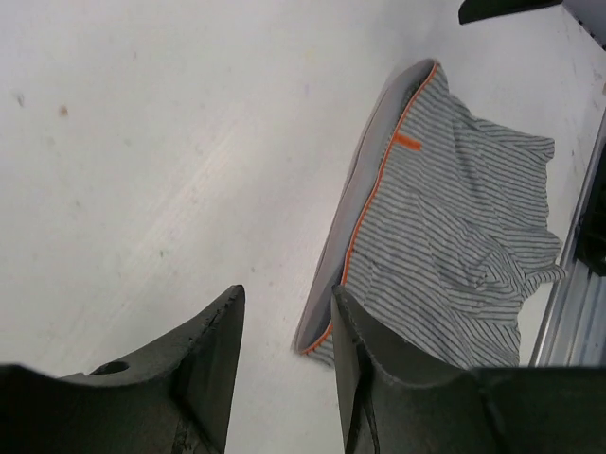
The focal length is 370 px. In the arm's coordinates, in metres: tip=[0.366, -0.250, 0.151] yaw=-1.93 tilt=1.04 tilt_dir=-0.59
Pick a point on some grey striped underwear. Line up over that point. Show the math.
Grey striped underwear: at (451, 246)
Going straight down, the gripper lands at: (225, 288)
Error right in the image ≈ 0.222 m
Error up in the image ≈ 0.044 m
Image right, in the arm's axes = (cos(yaw), sin(yaw)) = (cos(-1.93), sin(-1.93)) = (-0.352, -0.936)
Image up, in the arm's axes = (-sin(yaw), cos(yaw)) = (0.936, -0.352)
Move = error right × image right + error up × image up = 0.222 × (-0.352, -0.936) + 0.044 × (0.936, -0.352) = (-0.037, -0.223) m
Goal = tip + move = (0.366, -0.250) + (-0.037, -0.223) = (0.329, -0.473) m
Length of the move = √((-0.037)² + (-0.223)²) = 0.226 m
Lined up already (within 0.02 m)? 0.226 ≥ 0.02, so no
